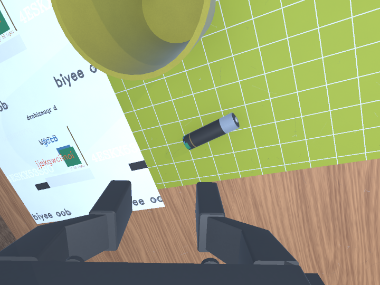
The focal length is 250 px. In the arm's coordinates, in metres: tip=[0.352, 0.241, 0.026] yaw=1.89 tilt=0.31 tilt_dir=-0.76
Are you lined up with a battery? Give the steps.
Battery: at (211, 131)
Going straight down, the gripper lands at: (206, 126)
Error right in the image ≈ 0.004 m
Error up in the image ≈ -0.003 m
Image right, in the arm's axes = (cos(yaw), sin(yaw)) = (cos(1.89), sin(1.89)) = (-0.314, 0.949)
Image up, in the arm's axes = (-sin(yaw), cos(yaw)) = (-0.949, -0.314)
Move = error right × image right + error up × image up = 0.004 × (-0.314, 0.949) + (-0.003) × (-0.949, -0.314) = (0.002, 0.005) m
Goal = tip + move = (0.352, 0.241) + (0.002, 0.005) = (0.354, 0.246) m
Distance to move = √(0.002² + 0.005²) = 0.005 m
Lined up (within 0.02 m)? 0.005 < 0.02, so yes
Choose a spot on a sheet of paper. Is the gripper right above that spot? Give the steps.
Sheet of paper: at (61, 121)
Going straight down, the gripper lands at: (206, 126)
Error right in the image ≈ -0.162 m
Error up in the image ≈ -0.018 m, after correcting for the viewing angle (in raw pixels, the point is above the landing spot)
Image right, in the arm's axes = (cos(yaw), sin(yaw)) = (cos(1.89), sin(1.89)) = (-0.314, 0.949)
Image up, in the arm's axes = (-sin(yaw), cos(yaw)) = (-0.949, -0.314)
Move = error right × image right + error up × image up = -0.162 × (-0.314, 0.949) + (-0.018) × (-0.949, -0.314) = (0.068, -0.148) m
Goal = tip + move = (0.352, 0.241) + (0.068, -0.148) = (0.420, 0.093) m
Distance to move = √(0.068² + (-0.148)²) = 0.163 m
Lined up (within 0.02 m)? 0.163 ≥ 0.02, so no
